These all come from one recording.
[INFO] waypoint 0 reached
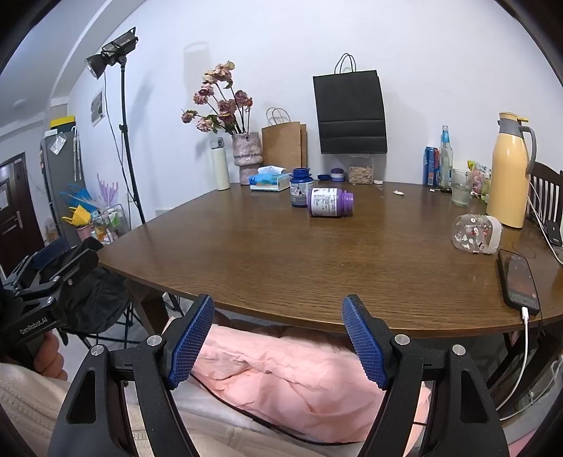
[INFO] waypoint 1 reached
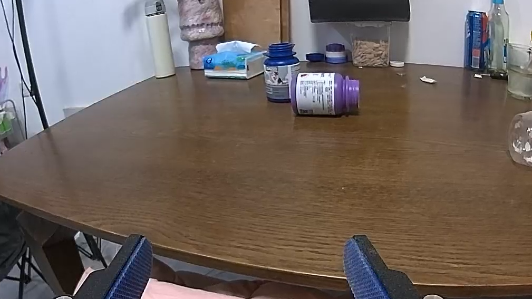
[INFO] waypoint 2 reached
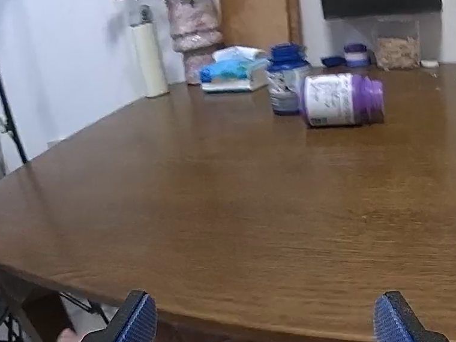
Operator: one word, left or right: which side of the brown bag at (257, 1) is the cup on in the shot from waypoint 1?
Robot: Right.
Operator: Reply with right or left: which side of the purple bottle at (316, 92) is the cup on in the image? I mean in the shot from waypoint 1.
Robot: Right.
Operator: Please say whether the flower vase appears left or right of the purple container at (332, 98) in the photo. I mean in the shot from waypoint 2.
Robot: Left.
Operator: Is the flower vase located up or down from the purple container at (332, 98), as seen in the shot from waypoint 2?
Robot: Up.
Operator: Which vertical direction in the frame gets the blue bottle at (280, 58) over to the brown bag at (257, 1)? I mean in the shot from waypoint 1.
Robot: Up.
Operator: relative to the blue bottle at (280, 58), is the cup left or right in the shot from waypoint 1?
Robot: Right.
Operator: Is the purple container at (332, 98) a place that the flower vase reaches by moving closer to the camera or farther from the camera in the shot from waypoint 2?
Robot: Closer.
